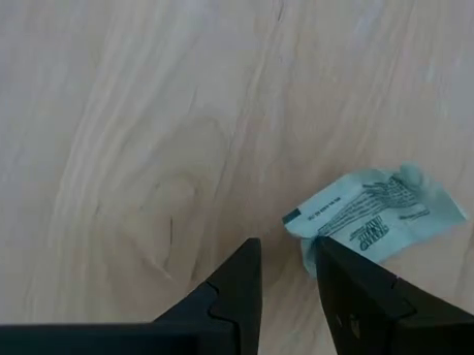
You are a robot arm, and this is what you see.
> What is the fingertip distance to the crumpled pale green packet at [376, 211]?
Around 32 millimeters
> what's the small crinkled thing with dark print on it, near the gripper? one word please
packet
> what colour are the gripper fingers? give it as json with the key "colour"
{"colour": "black"}
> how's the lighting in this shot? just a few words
fairly dim, a bit shadowy
